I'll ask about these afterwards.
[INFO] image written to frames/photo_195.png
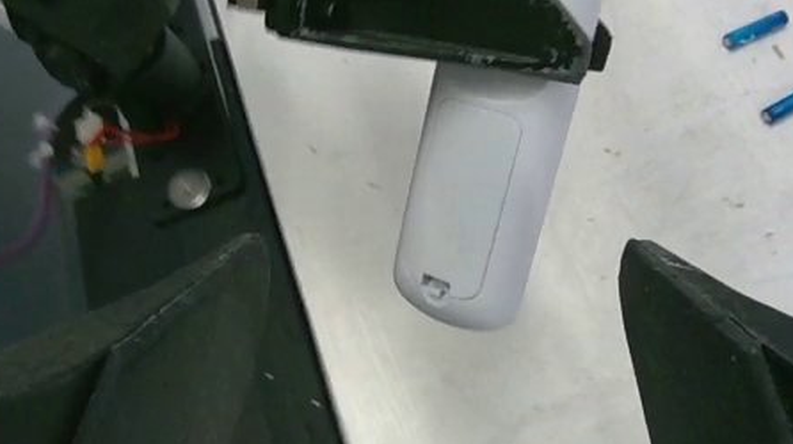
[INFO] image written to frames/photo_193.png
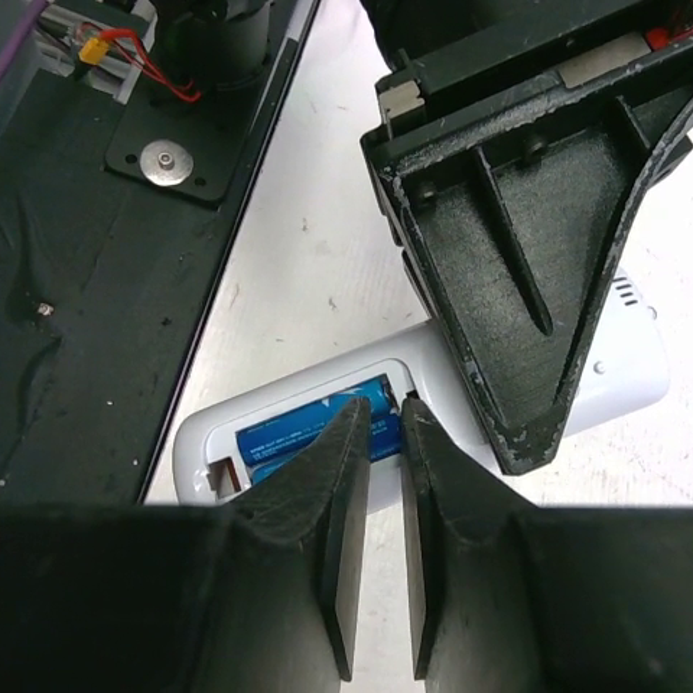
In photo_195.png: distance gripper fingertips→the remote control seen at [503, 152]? Roughly 6.2 centimeters.
